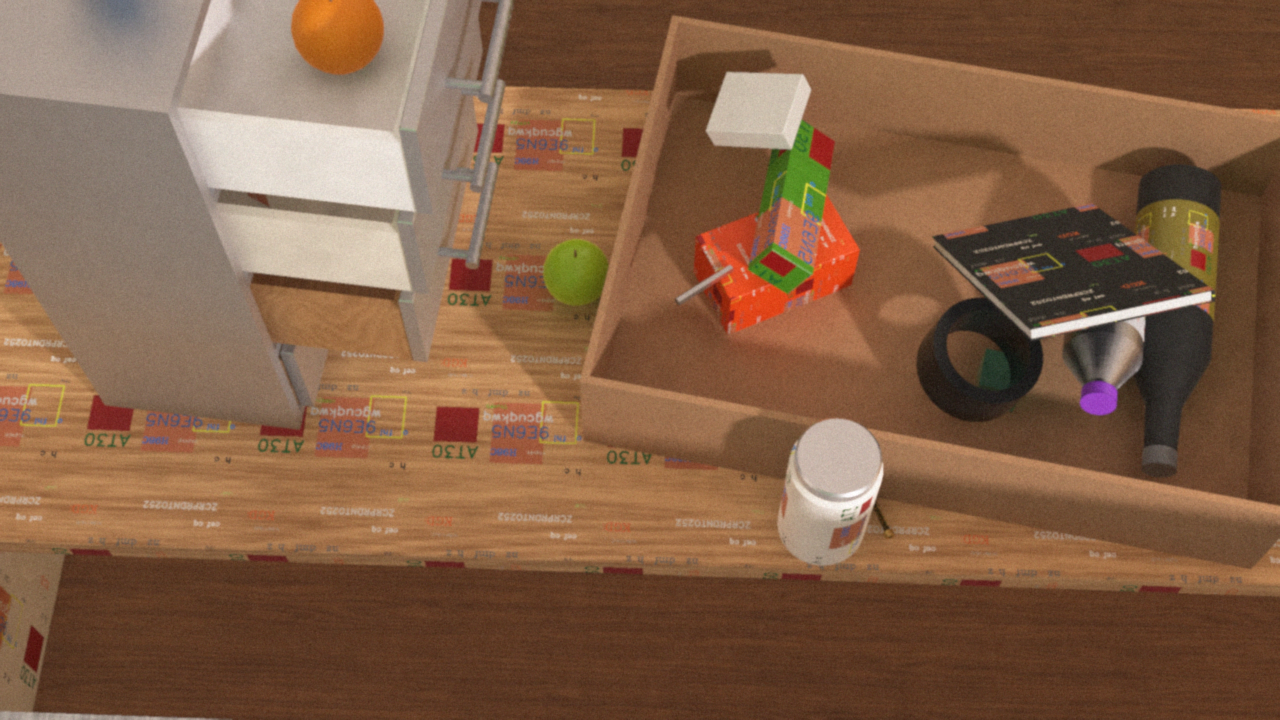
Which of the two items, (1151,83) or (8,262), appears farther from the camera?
(1151,83)

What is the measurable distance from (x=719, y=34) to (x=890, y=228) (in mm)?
249

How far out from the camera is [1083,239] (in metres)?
1.48

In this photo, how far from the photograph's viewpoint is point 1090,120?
5.266 feet

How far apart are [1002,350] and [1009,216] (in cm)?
18.0

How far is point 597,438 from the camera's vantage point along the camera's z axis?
59.93 inches

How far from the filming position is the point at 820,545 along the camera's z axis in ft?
4.70

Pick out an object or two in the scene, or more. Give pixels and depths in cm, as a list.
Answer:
- box [792, 210]: 151.2 cm
- jar [829, 491]: 134.5 cm

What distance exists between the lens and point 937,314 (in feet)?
5.22

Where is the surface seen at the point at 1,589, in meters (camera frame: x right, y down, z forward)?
(-0.842, 0.303, 2.224)

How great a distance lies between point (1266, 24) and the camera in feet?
9.54

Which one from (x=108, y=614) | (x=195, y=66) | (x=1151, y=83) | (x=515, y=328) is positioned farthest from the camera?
(x=1151, y=83)

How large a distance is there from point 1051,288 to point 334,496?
2.133 feet

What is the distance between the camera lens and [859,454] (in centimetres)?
136.0

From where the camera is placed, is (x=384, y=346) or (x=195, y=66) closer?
(x=195, y=66)

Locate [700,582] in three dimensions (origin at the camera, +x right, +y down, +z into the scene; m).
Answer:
(0.088, 0.322, 2.439)

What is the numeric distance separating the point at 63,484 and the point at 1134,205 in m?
1.04

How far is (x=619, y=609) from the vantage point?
7.939ft
